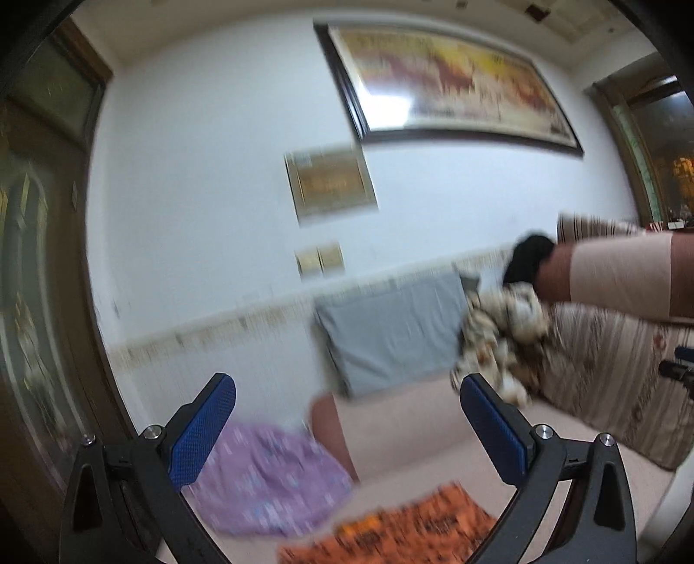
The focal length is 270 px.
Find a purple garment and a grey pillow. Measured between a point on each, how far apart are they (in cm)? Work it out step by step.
Purple garment: at (263, 480), depth ≈ 63.0 cm
Grey pillow: at (389, 337), depth ≈ 92.2 cm
Difference in the image plane ≈ 56.6 cm
Depth difference = 92.2 - 63.0 = 29.2 cm
Total distance = √(difference in the image plane² + depth difference²) = √(56.6² + 29.2²) = 63.7 cm
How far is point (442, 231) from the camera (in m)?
1.074
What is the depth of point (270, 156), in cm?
95.4
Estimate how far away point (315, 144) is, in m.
0.978
